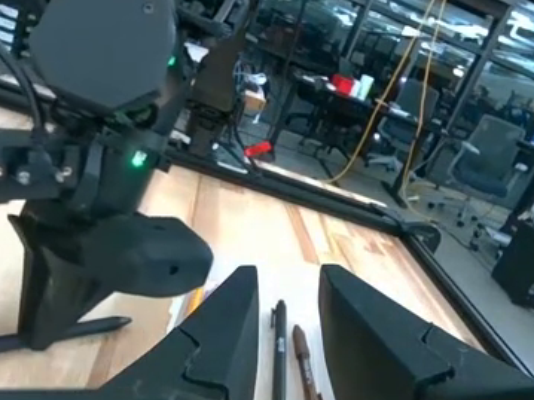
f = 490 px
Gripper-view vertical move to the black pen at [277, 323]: down
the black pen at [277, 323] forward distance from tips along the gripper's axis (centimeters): 27.8
